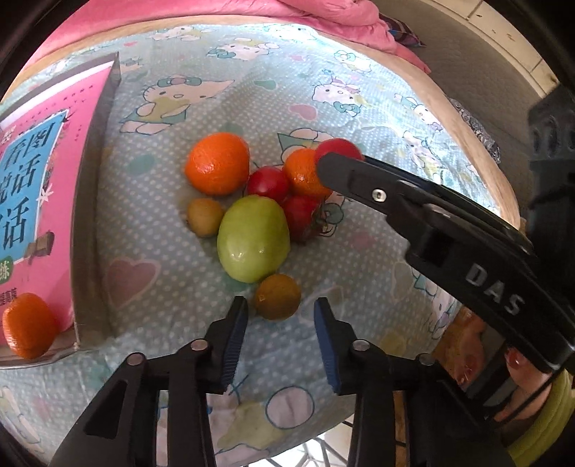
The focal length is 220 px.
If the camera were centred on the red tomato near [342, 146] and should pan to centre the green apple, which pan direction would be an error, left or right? right
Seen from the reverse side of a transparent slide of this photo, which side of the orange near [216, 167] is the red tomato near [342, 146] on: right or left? left
